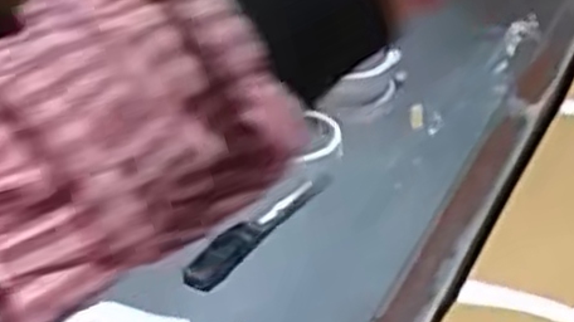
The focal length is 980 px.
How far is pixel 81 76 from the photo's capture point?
0.314 meters

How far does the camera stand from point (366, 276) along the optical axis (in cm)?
88.7

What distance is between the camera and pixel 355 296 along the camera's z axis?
873mm

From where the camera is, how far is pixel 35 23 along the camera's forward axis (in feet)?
1.073

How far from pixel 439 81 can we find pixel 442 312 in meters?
0.454

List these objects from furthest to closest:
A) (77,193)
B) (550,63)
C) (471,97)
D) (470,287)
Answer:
1. (471,97)
2. (550,63)
3. (470,287)
4. (77,193)

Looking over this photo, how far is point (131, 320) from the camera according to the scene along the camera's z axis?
79.9 cm

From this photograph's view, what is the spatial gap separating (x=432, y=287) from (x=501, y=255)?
0.090m

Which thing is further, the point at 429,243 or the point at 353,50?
the point at 429,243

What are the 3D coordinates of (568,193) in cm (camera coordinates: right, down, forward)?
(23.7, 2.7, 83.0)

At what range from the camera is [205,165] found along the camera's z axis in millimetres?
332

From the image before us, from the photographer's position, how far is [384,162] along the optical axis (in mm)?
985

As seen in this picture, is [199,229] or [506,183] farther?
[506,183]

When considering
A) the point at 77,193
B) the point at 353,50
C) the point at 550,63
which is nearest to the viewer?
the point at 77,193

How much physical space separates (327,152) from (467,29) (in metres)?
0.302

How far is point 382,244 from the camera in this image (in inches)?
35.88

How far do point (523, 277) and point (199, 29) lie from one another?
51.7 cm

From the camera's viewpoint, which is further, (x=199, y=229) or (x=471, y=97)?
(x=471, y=97)

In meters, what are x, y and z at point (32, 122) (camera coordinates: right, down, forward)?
(-0.080, -0.012, 0.307)

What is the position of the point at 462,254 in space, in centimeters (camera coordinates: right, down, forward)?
(13.3, 7.1, 74.1)

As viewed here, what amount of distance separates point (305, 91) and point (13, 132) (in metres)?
0.103

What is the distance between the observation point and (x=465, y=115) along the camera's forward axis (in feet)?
3.499
